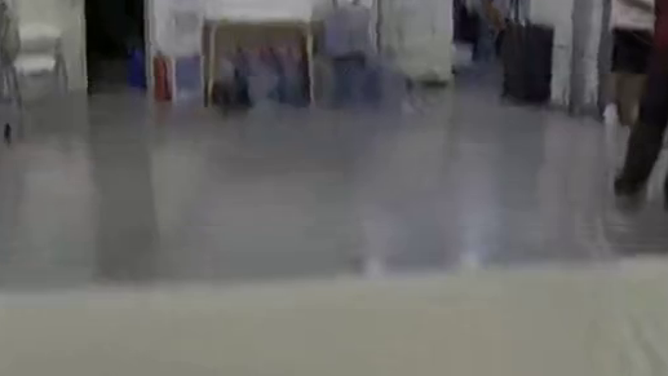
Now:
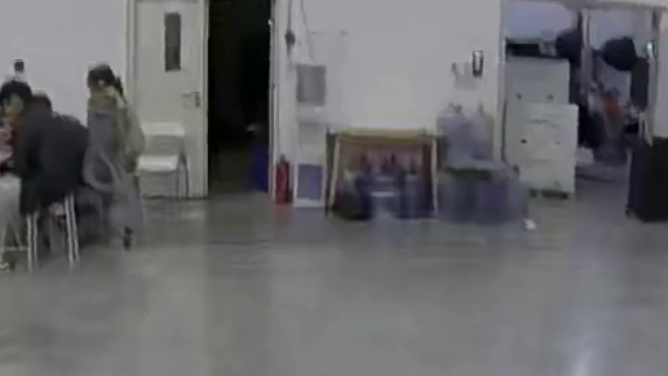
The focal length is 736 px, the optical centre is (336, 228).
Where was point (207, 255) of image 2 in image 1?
[88, 147]
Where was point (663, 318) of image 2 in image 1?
[535, 178]
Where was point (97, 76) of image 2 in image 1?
out of view
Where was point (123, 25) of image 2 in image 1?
out of view
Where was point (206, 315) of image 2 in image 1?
[85, 189]
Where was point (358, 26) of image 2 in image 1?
out of view
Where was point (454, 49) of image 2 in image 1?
out of view
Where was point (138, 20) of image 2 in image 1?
out of view
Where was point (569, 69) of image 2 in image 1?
out of view
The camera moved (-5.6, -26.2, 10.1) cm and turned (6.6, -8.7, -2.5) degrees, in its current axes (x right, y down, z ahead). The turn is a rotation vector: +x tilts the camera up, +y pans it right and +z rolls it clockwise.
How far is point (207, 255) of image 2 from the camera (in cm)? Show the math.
Match in image 1: (88, 147)
Lens distortion: too large to triangulate
Depth by eye ≈ 496.9 cm
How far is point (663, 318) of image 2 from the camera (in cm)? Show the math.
Match in image 1: (535, 178)
Lens distortion: too large to triangulate
Depth by eye ≈ 385.8 cm
